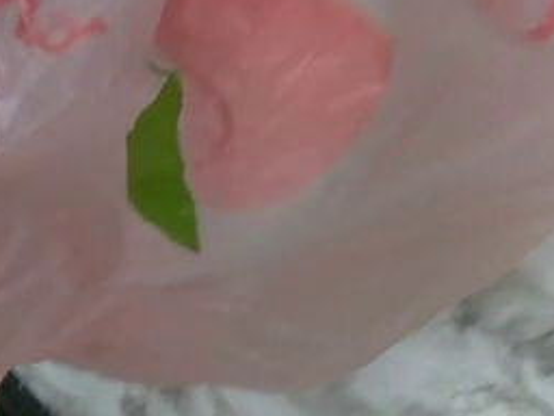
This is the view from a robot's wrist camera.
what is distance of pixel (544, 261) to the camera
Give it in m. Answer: The camera is 0.344 m from pixel (544, 261).
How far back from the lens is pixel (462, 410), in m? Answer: Maybe 0.361 m.
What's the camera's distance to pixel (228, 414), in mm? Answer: It's roughly 395 mm from the lens.
